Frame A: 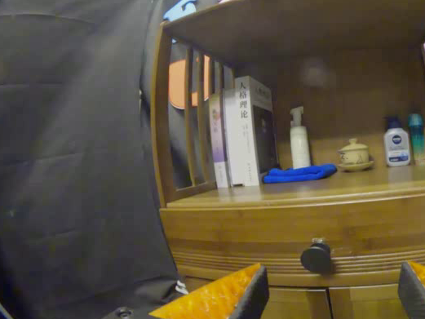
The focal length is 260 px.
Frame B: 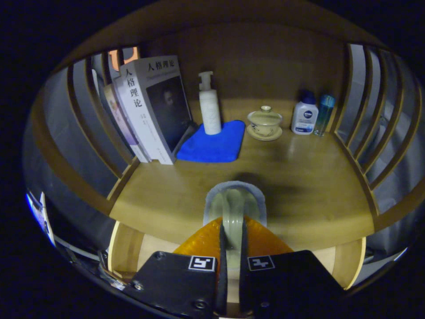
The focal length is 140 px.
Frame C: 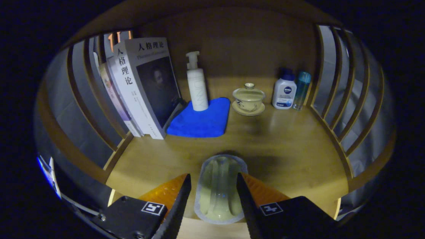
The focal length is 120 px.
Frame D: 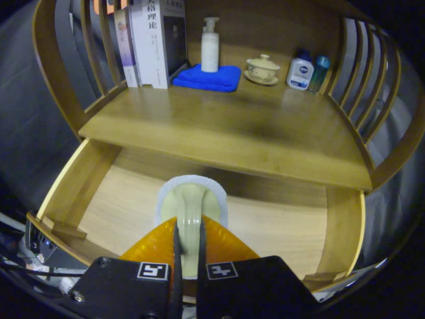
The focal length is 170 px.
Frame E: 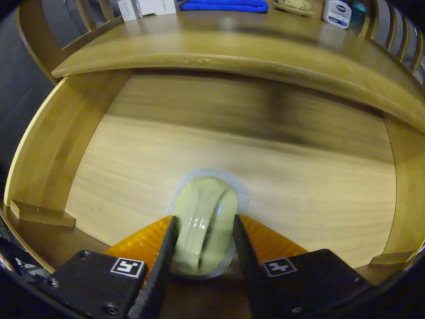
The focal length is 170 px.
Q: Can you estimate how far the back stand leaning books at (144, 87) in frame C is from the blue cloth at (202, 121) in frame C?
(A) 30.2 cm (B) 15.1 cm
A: (B) 15.1 cm
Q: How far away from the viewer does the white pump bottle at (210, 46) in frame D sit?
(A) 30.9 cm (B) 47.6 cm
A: (A) 30.9 cm
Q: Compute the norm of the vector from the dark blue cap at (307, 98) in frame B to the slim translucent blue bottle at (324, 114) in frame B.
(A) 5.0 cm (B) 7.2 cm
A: (B) 7.2 cm
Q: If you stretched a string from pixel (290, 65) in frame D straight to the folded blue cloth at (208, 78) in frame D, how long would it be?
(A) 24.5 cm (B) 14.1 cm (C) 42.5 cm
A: (A) 24.5 cm
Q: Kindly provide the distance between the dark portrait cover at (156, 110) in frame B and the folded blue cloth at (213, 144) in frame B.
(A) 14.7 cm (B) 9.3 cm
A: (A) 14.7 cm
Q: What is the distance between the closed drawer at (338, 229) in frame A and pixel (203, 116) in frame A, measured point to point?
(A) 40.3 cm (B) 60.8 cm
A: (A) 40.3 cm
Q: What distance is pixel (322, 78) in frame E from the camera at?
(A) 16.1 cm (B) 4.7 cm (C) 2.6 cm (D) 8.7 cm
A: (D) 8.7 cm
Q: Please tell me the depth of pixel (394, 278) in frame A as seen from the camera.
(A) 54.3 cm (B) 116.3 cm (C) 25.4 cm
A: (C) 25.4 cm
